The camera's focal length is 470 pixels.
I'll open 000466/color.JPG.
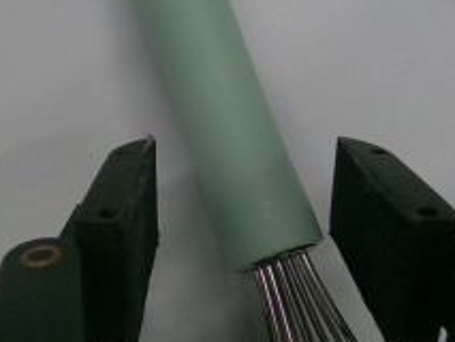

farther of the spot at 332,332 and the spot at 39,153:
The spot at 39,153
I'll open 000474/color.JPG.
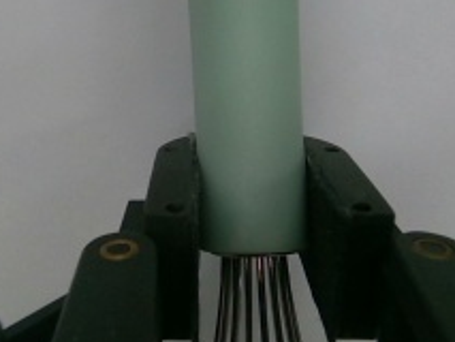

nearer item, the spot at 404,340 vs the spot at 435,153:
The spot at 404,340
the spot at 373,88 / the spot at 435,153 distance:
1.0 inches
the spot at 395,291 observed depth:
2.8 inches
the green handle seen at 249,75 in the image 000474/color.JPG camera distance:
3.3 inches
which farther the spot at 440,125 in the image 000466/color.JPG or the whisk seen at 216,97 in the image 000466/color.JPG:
The spot at 440,125 in the image 000466/color.JPG
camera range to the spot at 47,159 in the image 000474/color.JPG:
5.2 inches
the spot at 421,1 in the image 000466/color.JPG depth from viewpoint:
5.9 inches
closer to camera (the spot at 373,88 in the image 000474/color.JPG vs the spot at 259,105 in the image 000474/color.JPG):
The spot at 259,105 in the image 000474/color.JPG
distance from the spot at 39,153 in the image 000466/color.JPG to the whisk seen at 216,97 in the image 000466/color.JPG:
2.1 inches
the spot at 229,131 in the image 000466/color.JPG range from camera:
4.2 inches
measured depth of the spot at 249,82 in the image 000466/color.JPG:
4.4 inches
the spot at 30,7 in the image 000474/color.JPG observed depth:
5.4 inches
